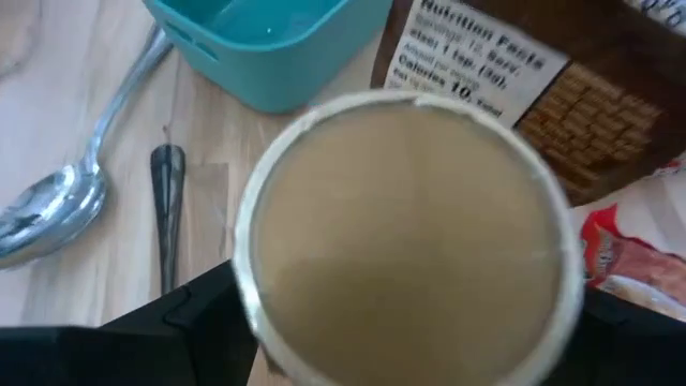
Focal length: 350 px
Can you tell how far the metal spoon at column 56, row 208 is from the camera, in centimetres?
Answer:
~15.3 cm
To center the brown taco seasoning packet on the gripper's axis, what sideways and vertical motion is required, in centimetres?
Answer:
4.0 cm to the right / 5.6 cm up
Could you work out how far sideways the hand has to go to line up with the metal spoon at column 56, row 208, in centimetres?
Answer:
13.9 cm to the left
